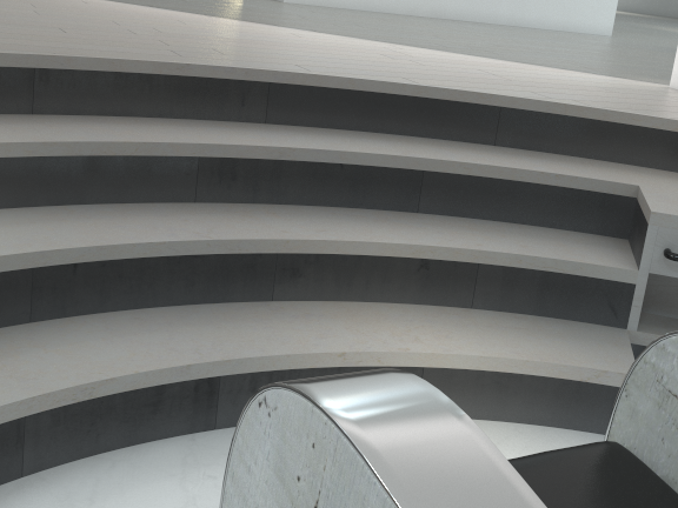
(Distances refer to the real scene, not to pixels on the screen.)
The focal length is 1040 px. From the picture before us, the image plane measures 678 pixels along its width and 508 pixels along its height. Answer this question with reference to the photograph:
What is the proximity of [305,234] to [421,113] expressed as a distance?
2.77 feet

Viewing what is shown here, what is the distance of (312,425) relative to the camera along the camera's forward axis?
1089 millimetres

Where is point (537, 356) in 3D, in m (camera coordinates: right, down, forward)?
(0.50, 0.26, 2.63)

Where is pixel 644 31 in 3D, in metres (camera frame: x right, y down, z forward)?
(2.73, -2.00, 9.18)

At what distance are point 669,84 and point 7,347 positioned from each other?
3309 millimetres

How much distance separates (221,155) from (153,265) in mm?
496

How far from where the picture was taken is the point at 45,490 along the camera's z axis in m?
2.10

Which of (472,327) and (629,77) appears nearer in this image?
(472,327)

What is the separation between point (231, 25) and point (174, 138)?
1.77 metres

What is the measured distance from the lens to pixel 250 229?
9.14 feet

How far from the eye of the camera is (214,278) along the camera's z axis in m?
2.70

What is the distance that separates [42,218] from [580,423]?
1.46 metres

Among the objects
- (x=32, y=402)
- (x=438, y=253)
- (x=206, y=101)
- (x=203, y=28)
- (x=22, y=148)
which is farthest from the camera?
(x=203, y=28)

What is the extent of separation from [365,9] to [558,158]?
12.0 ft

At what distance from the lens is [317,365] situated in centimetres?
249

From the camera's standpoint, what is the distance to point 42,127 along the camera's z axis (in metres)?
2.87

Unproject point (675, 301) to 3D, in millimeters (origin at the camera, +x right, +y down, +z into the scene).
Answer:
(992, 141, 3046)

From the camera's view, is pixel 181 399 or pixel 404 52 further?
pixel 404 52

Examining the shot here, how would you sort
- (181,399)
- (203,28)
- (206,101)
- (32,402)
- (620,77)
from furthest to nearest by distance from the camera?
(620,77) → (203,28) → (206,101) → (181,399) → (32,402)

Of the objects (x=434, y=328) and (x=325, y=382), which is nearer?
(x=325, y=382)

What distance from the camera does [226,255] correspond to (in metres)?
2.69

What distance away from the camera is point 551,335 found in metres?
2.79

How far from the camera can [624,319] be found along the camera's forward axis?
9.53ft
